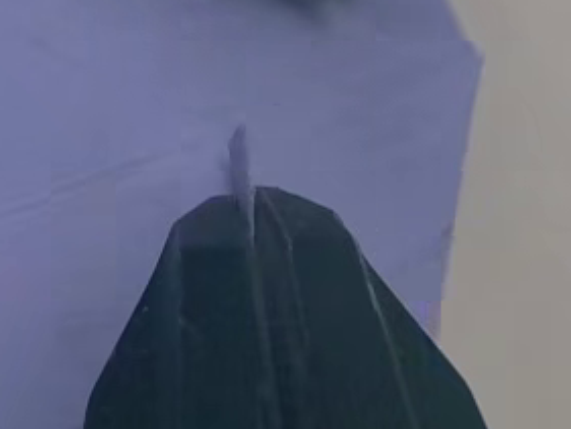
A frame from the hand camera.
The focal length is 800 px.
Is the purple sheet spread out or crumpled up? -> Spread out
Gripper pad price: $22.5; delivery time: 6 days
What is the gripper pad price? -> The gripper pad price is $22.5.
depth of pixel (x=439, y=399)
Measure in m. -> 0.068 m
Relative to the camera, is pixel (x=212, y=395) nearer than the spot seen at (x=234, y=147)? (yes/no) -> yes
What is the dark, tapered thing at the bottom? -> It looks like part of the robot's gripper.
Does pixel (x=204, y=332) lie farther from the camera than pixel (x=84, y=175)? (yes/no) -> no
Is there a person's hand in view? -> No, none in view
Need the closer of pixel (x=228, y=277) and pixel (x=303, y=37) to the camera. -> pixel (x=228, y=277)
